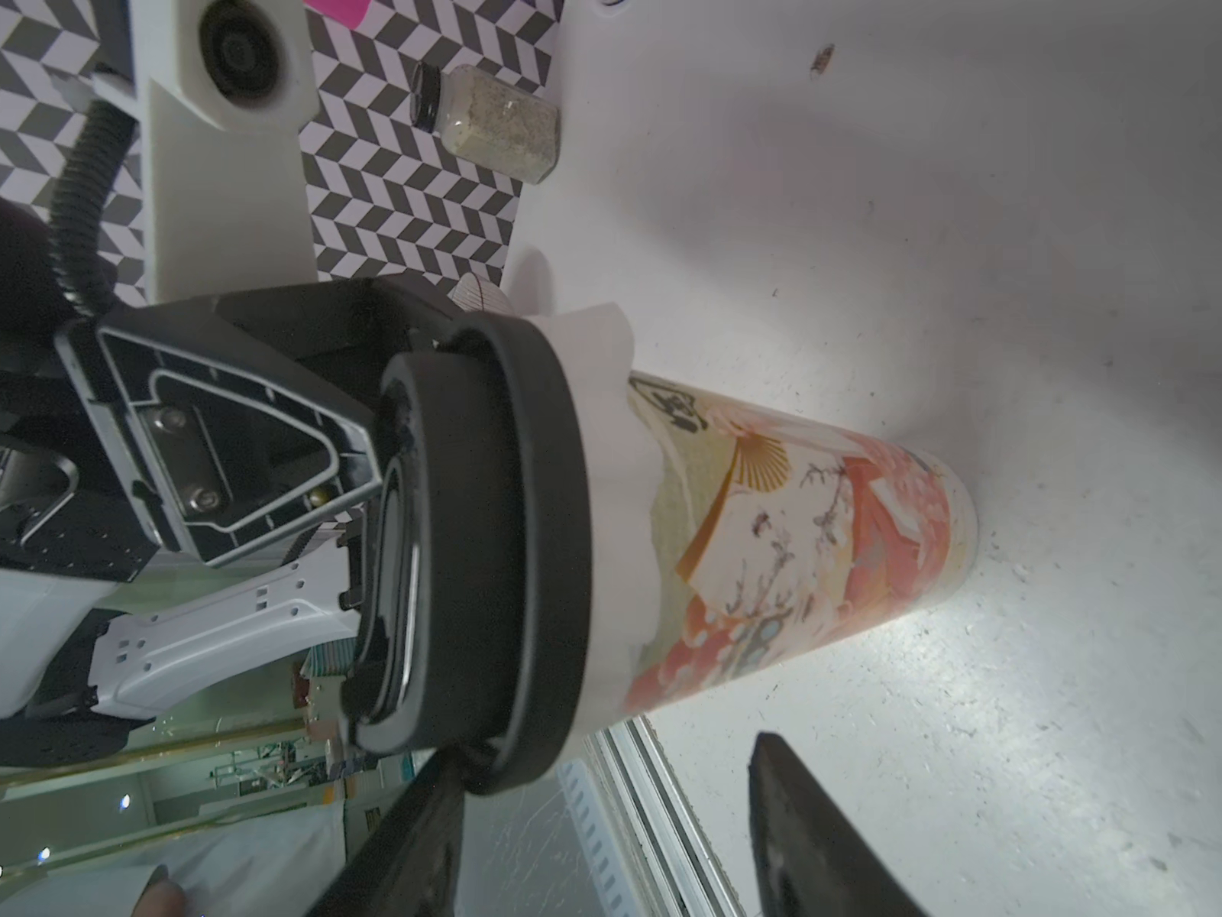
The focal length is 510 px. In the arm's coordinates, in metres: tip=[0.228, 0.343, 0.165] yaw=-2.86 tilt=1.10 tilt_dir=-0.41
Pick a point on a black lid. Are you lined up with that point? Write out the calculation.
Black lid: at (418, 116)
Spot straight below the gripper: (948, 671)
Error right in the picture ≈ -0.260 m
Error up in the picture ≈ 0.335 m
Picture right, in the arm's axes = (cos(yaw), sin(yaw)) = (cos(-2.86), sin(-2.86)) = (-0.961, -0.278)
Picture up, in the arm's axes = (-sin(yaw), cos(yaw)) = (0.278, -0.961)
Move = error right · picture right + error up · picture up = -0.260 · (-0.961, -0.278) + 0.335 · (0.278, -0.961) = (0.343, -0.250) m
Target = tip + move = (0.228, 0.343) + (0.343, -0.250) = (0.571, 0.093) m
Length of the move = √(0.343² + (-0.250)²) = 0.424 m
Lined up (within 0.02 m)? 0.424 ≥ 0.02, so no
